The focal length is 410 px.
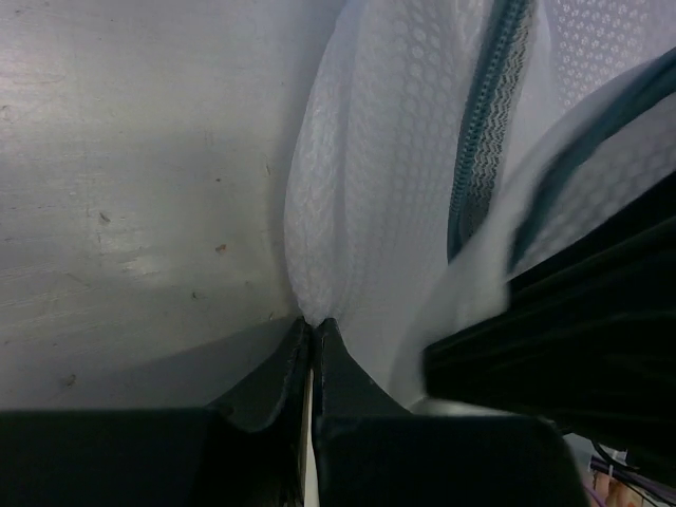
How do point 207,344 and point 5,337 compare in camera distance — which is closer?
point 5,337

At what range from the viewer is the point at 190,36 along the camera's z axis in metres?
0.106

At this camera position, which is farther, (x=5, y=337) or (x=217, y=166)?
(x=217, y=166)

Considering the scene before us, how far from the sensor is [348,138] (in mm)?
139

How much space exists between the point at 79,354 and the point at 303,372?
55mm

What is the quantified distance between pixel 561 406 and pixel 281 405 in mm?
51

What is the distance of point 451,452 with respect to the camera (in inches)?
1.26

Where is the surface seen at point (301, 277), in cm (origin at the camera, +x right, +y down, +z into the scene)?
(-1.5, 0.7, 14.0)

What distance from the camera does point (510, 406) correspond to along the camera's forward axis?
8.3 centimetres

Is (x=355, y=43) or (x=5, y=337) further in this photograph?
(x=355, y=43)

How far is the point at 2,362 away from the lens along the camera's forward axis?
8.8 centimetres

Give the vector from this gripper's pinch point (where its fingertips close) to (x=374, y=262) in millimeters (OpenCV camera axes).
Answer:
(20, -22, 11)

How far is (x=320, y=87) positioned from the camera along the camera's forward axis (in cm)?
13.1

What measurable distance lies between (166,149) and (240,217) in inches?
1.14

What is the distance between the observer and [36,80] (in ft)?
0.279

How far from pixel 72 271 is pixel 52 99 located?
38 millimetres

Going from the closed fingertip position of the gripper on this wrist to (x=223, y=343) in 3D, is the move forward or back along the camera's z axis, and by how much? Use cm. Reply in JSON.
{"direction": "back", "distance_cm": 2.0}

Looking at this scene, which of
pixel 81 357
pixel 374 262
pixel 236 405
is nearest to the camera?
pixel 236 405

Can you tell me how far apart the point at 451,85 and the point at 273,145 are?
0.065 metres

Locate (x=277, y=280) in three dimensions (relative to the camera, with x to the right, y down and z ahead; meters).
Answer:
(-0.023, 0.008, 0.140)

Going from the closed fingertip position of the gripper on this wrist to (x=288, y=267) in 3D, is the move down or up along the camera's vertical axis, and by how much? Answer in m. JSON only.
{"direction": "up", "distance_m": 0.021}

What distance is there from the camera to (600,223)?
7.1cm

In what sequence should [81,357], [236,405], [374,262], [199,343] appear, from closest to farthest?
[236,405] → [81,357] → [199,343] → [374,262]

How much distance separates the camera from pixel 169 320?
11.4 cm

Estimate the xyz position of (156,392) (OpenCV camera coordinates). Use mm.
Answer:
(-53, 38, 114)

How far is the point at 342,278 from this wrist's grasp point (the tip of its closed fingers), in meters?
0.018

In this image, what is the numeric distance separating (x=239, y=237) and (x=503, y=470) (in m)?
0.108
